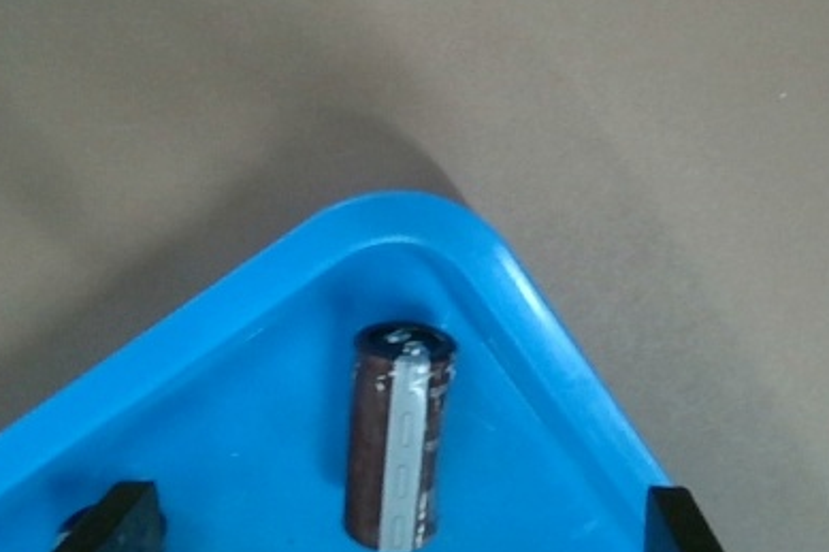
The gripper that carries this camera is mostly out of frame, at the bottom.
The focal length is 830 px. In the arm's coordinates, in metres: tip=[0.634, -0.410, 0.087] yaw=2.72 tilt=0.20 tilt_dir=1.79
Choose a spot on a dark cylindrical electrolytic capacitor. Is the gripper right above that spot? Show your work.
Dark cylindrical electrolytic capacitor: at (401, 374)
Going straight down, the gripper lands at: (388, 395)
Offset right in the image ≈ 0.004 m
Offset up in the image ≈ 0.006 m
Image right, in the arm's axes = (cos(yaw), sin(yaw)) = (cos(2.72), sin(2.72)) = (-0.912, 0.409)
Image up, in the arm's axes = (-sin(yaw), cos(yaw)) = (-0.409, -0.912)
Move = offset right × image right + offset up × image up = 0.004 × (-0.912, 0.409) + 0.006 × (-0.409, -0.912) = (-0.006, -0.004) m
Target = tip + move = (0.634, -0.410) + (-0.006, -0.004) = (0.628, -0.414) m
Distance to move = √((-0.006)² + (-0.004)²) = 0.007 m
Lined up (within 0.02 m)? 0.007 < 0.02, so yes
